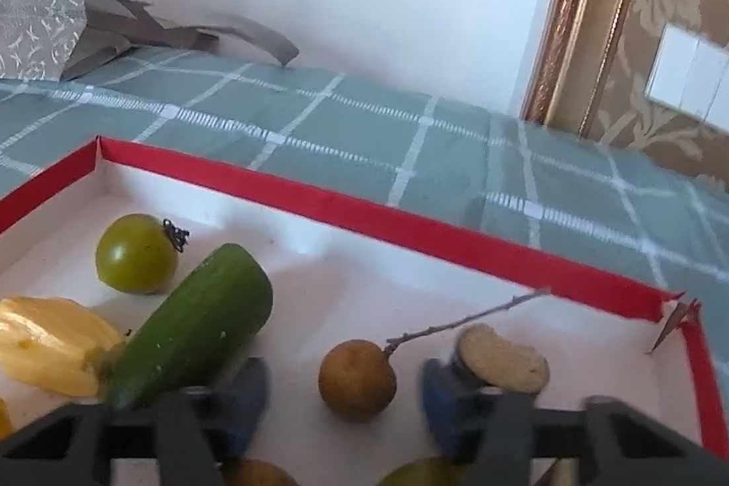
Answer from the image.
> Width across the small brown round fruit at (358, 380), please. Round it.
1in.
> The tray and the small brown round fruit at (358, 380): which one is nearer to the camera?
(A) the tray
(B) the small brown round fruit
(B) the small brown round fruit
